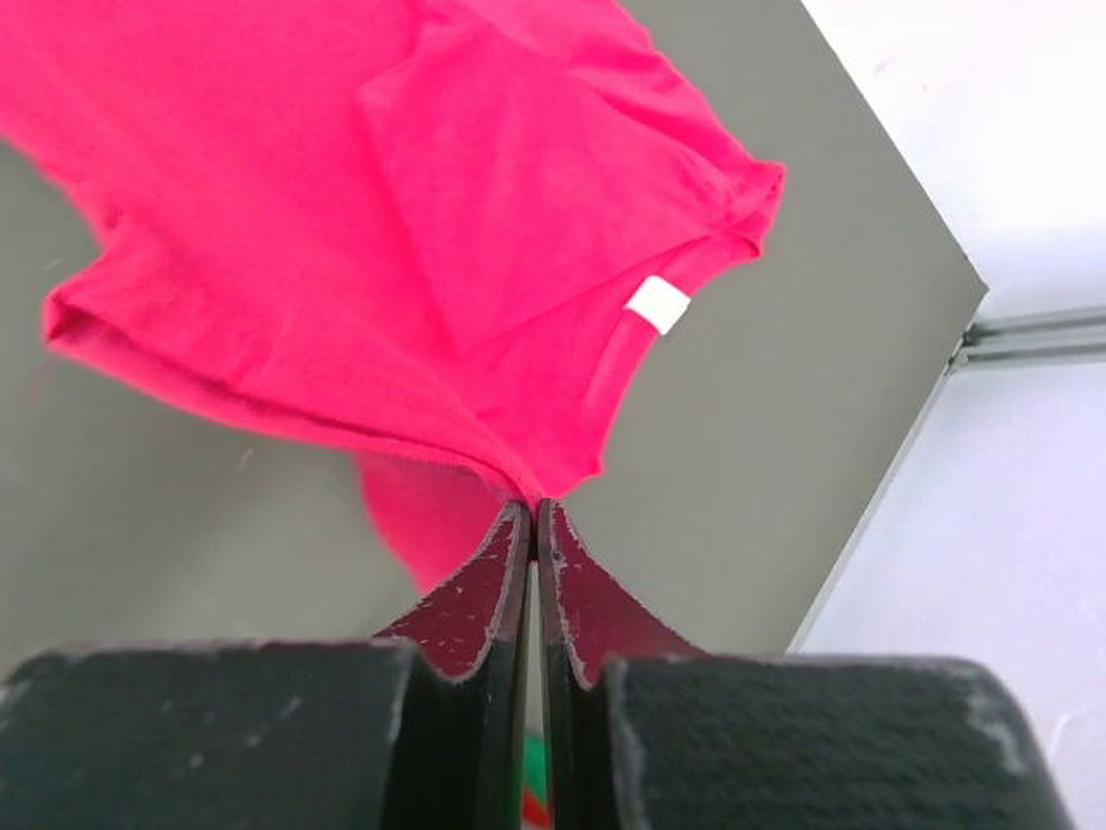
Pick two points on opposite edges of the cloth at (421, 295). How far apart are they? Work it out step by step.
True size ≈ 32.1 cm
Opposite edges: (49, 295), (693, 295)
Apparent size = 693 - 49 = 644 px
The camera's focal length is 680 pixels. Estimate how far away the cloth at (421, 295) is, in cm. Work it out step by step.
Depth = focal length × true size / apparent size = 680 × 32.1 / 644 = 33.9 cm
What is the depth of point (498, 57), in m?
0.355
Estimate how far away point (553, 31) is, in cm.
37.1
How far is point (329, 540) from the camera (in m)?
0.325
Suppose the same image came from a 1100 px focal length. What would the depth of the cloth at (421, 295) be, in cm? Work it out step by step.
Depth = focal length × true size / apparent size = 1100 × 32.1 / 644 = 54.8 cm
